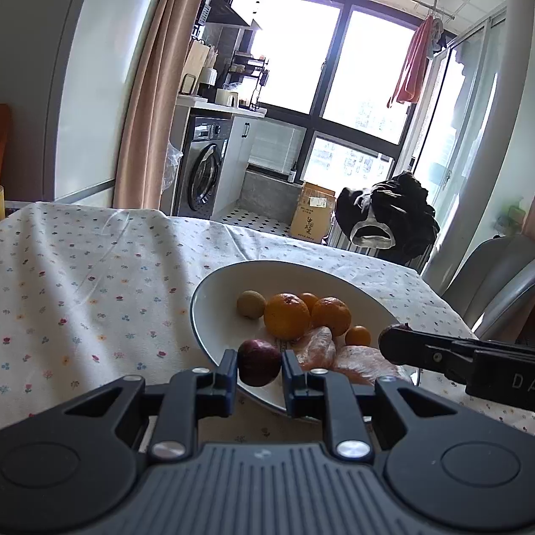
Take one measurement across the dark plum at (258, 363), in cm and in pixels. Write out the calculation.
Physical size ~ 2.1 cm
Edges: (257, 387), (260, 339)
Apparent size = sqrt((260 - 257)**2 + (387 - 339)**2) = 48 px
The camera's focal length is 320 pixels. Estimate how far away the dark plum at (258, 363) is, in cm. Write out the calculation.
Distance from the camera = focal length * physical size / apparent size = 320 * 2.1 / 48 = 14.0 cm
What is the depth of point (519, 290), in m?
0.716
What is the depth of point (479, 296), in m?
1.020
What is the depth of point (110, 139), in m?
0.939
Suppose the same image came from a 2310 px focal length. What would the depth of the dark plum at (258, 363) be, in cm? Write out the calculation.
Distance from the camera = focal length * physical size / apparent size = 2310 * 2.1 / 48 = 101.1 cm
